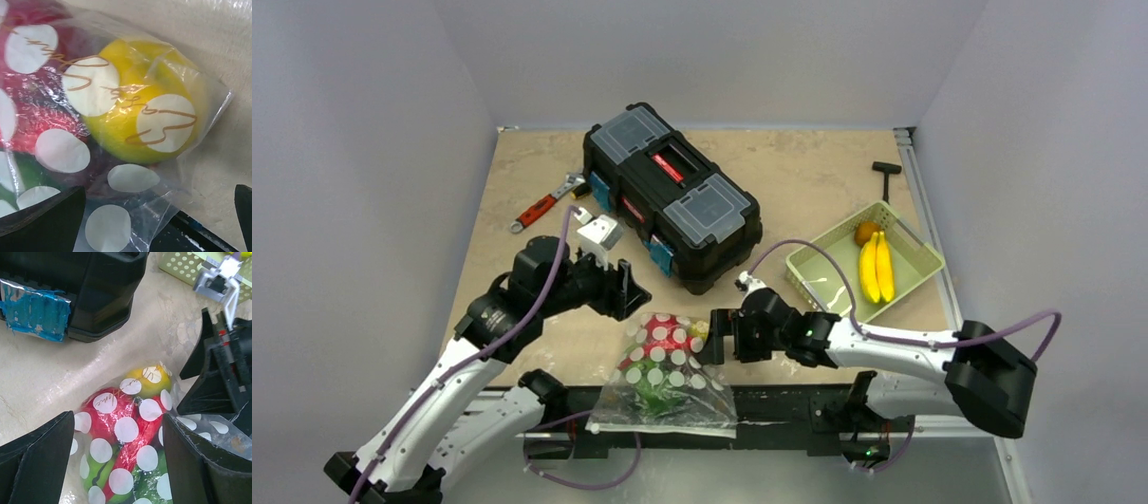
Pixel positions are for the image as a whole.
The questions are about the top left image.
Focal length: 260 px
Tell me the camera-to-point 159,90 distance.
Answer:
122 millimeters
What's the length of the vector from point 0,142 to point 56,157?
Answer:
38 millimeters
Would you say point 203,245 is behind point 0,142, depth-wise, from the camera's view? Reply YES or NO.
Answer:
YES
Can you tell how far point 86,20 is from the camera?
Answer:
162 millimeters
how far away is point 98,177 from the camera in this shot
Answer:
142 millimeters
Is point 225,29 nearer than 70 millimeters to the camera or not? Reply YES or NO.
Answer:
NO
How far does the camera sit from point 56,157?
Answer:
139 millimeters
